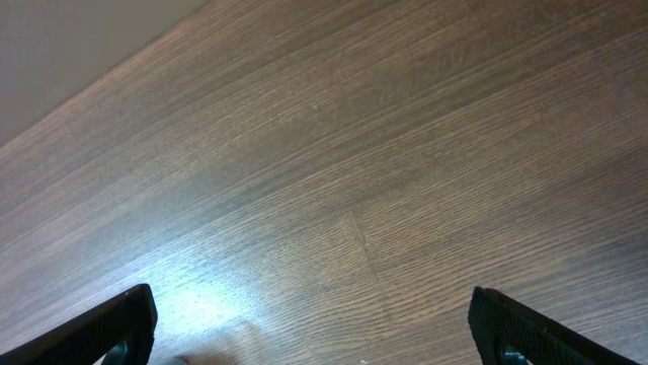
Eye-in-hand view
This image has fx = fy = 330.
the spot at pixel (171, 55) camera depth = 38 centimetres
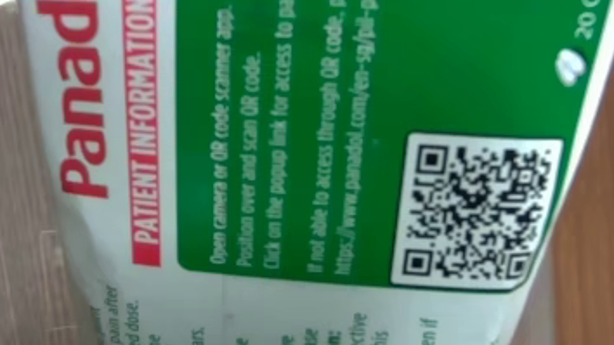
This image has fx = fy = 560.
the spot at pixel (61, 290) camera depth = 16 centimetres
